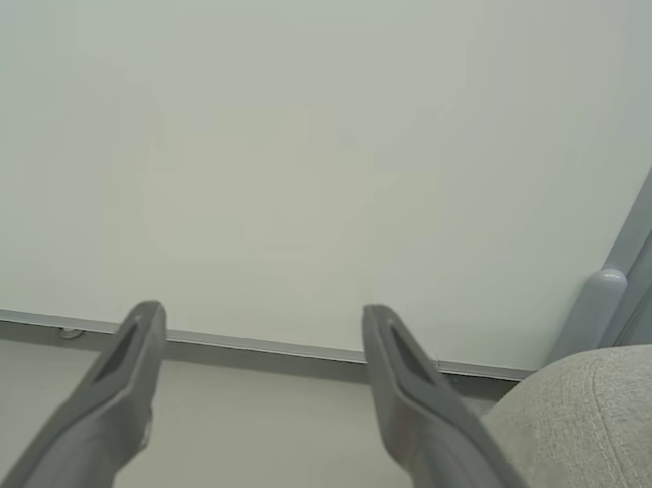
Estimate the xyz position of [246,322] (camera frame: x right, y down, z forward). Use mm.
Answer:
(-99, 100, 613)

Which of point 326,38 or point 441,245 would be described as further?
point 441,245

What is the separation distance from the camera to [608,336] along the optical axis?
0.597m

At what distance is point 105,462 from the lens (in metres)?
0.073

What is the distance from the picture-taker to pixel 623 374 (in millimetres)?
290

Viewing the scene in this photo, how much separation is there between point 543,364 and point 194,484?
0.438 m

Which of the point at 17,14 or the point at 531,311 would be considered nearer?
the point at 17,14

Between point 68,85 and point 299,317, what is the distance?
0.363 meters

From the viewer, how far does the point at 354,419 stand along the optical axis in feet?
2.082

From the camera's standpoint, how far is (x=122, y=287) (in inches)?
23.17

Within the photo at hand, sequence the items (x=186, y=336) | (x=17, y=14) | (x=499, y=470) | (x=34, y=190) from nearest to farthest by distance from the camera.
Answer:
(x=499, y=470)
(x=17, y=14)
(x=34, y=190)
(x=186, y=336)

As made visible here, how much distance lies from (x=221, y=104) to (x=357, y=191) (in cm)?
16.1

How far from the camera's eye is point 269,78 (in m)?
0.462

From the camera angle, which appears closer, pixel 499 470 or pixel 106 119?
pixel 499 470

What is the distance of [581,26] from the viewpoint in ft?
1.455

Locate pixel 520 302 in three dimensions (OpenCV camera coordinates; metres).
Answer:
(0.214, 0.066, 0.585)

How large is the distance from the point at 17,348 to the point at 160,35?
51.0cm

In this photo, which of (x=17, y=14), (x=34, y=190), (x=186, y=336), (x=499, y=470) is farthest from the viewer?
(x=186, y=336)

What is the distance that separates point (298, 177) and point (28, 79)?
0.287 meters

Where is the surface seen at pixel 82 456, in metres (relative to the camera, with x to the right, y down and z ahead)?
(-0.036, 0.032, 0.067)

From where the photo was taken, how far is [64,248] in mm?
559

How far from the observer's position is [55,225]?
544 millimetres

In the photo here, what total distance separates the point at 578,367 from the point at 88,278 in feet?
1.713
